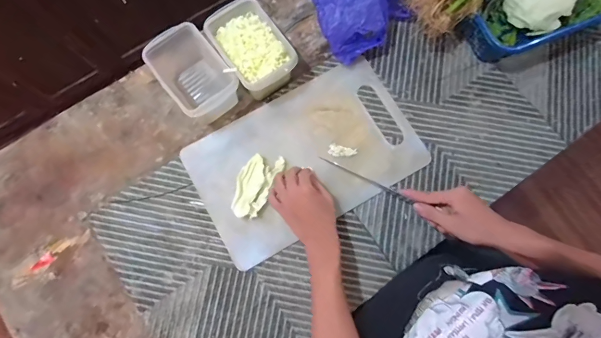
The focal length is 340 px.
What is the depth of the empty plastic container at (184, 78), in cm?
62.2
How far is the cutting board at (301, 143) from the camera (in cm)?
63.1
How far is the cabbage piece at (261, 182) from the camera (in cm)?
60.8
